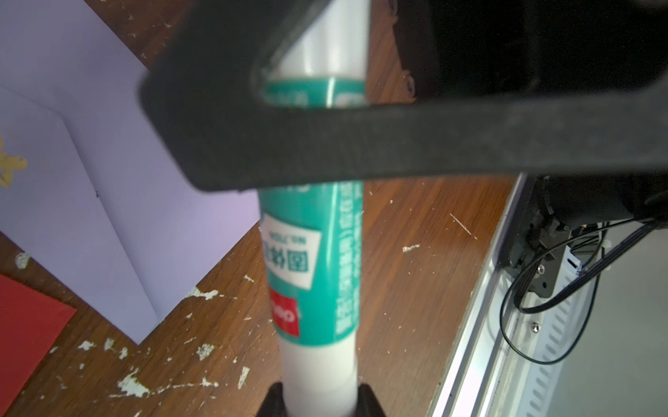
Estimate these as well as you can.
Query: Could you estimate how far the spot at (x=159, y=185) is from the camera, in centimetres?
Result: roughly 15.7 centimetres
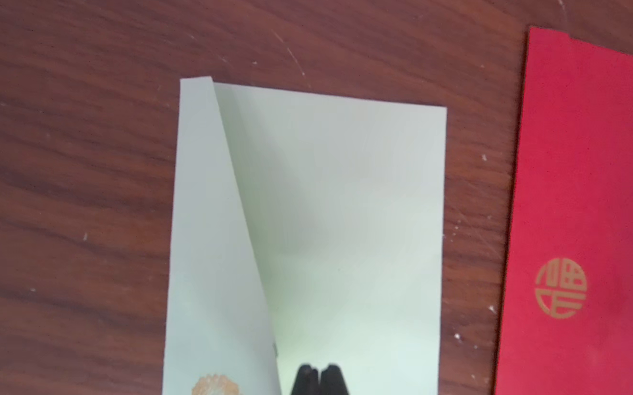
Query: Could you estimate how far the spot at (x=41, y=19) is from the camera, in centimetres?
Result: roughly 11.3 centimetres
